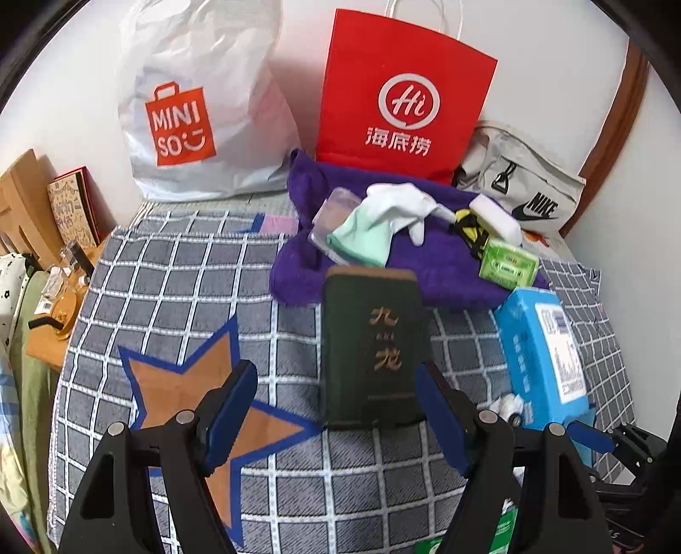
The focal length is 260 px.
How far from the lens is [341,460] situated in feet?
0.580

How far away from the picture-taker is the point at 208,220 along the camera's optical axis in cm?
29.1

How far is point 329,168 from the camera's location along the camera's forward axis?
0.342 m

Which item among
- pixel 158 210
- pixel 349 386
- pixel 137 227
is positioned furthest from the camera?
pixel 158 210

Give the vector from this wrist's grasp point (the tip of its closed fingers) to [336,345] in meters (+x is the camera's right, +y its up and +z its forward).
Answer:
(0.000, 0.003, 0.038)

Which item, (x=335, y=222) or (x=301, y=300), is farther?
(x=335, y=222)

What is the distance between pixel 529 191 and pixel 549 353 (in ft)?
1.049

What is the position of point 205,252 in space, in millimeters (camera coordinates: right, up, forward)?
(-148, 50, 267)

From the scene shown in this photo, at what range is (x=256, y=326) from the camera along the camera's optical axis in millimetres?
229

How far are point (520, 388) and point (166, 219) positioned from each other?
46.9 centimetres

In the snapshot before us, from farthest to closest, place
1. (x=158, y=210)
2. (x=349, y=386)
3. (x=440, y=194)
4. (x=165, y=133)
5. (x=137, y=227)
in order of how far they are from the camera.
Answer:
(x=440, y=194)
(x=158, y=210)
(x=137, y=227)
(x=165, y=133)
(x=349, y=386)

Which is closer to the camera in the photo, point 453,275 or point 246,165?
point 246,165

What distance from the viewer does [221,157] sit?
0.807 ft

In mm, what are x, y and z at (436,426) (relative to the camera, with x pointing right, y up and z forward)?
(37, -48, 84)

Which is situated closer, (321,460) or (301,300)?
(321,460)

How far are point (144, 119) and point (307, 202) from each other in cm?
23.4

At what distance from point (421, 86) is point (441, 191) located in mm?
174

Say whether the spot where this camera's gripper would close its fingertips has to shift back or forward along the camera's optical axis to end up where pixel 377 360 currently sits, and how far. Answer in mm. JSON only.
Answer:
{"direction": "forward", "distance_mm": 34}

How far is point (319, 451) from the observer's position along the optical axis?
177 mm

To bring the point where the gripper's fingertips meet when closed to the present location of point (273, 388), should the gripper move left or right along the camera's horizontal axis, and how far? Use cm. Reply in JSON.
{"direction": "left", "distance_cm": 5.2}

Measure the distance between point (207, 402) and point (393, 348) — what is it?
0.125 meters

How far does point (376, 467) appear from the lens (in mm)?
175

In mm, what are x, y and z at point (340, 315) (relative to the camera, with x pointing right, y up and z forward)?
(3, -13, 181)

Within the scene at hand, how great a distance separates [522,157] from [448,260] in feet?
0.851

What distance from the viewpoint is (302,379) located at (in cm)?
20.7

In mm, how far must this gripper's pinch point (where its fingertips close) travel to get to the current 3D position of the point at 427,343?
82

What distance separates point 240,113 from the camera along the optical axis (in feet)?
0.669
